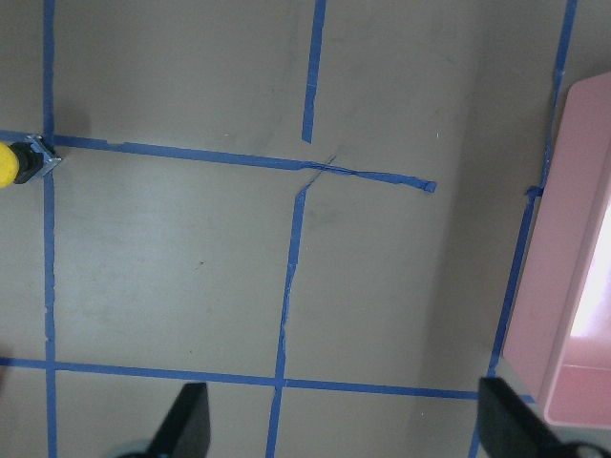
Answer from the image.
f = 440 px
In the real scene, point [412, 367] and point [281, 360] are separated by 147 millimeters, point to point.
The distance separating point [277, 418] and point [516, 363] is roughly 265 millimeters.
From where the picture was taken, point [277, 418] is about 501 millimeters away.
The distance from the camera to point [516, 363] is 464 millimeters.
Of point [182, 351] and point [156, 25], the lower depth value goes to point [156, 25].
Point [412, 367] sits 496 millimeters from the camera.
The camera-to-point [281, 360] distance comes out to 486 millimeters.
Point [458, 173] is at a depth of 452 millimeters.
